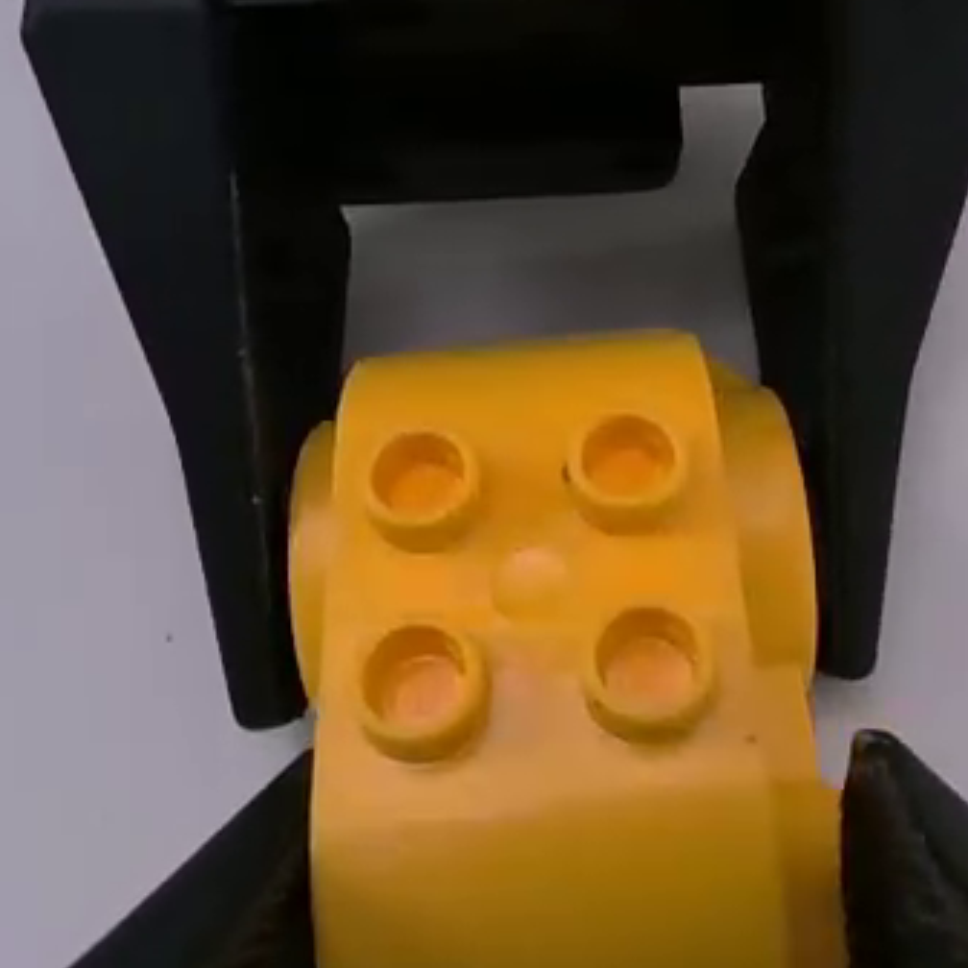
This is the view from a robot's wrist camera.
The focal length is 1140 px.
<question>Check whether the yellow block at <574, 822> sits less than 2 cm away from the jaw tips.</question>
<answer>Yep</answer>
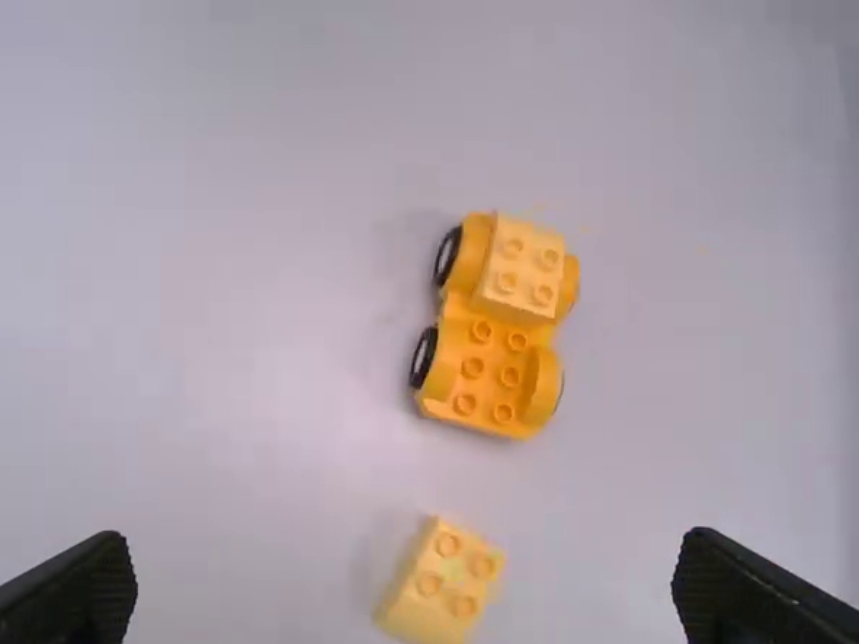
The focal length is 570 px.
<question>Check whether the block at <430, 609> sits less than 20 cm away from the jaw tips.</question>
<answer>Yep</answer>
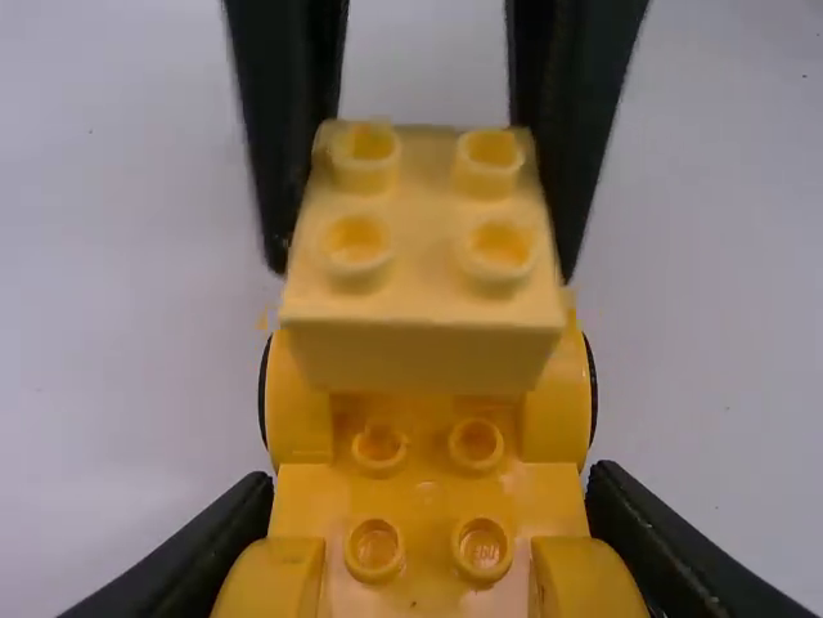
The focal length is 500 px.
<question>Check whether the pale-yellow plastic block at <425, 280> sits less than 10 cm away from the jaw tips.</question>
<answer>Yep</answer>
